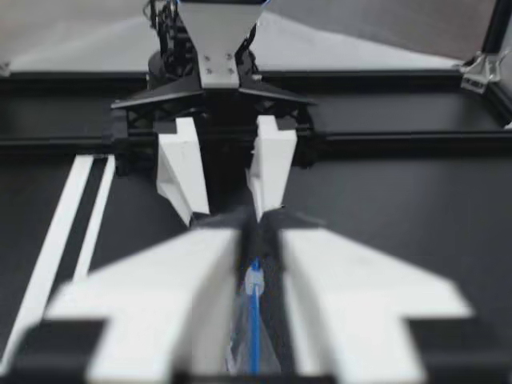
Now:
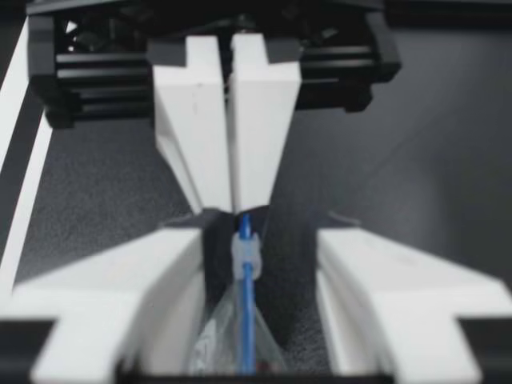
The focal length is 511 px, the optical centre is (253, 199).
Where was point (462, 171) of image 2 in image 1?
[412, 253]
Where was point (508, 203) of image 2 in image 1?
[449, 274]
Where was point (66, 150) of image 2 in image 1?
[110, 246]
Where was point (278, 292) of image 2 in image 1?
[274, 342]
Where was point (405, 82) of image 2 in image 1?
[365, 193]
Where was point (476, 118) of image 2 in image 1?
[421, 215]
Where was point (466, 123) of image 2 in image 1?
[413, 219]
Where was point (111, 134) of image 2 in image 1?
[144, 235]
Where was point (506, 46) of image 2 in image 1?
[441, 165]
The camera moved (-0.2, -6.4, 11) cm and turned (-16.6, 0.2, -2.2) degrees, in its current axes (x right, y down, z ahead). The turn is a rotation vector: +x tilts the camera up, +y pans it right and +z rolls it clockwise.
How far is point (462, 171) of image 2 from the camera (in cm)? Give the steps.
Same point in image 1: (412, 253)
Lens distortion: small
Corrected for the turn = (412, 253) rotated by (16.6, -0.2, 2.2) degrees = (412, 110)
Shift in y = 110 − 171 = -61 px
Pixels from centre = 110 − 199 = -89 px
Depth = (focal length × move down − pixels from centre × move ahead) ÷ shift = (511 × (-6.4) − (-89) × 11) ÷ (-61) = (-3270.4 − (-979)) ÷ (-61) = -2291.4 ÷ (-61) = 37.6 cm
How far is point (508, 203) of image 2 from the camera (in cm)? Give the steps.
Same point in image 1: (449, 274)
Lens distortion: small
Corrected for the turn = (449, 274) rotated by (16.6, -0.2, 2.2) degrees = (446, 132)
Shift in y = 132 − 203 = -71 px
Pixels from centre = 132 − 199 = -67 px
Depth = (focal length × move down − pixels from centre × move ahead) ÷ shift = (511 × (-6.4) − (-67) × 11) ÷ (-71) = (-3270.4 − (-737)) ÷ (-71) = -2533.4 ÷ (-71) = 35.7 cm
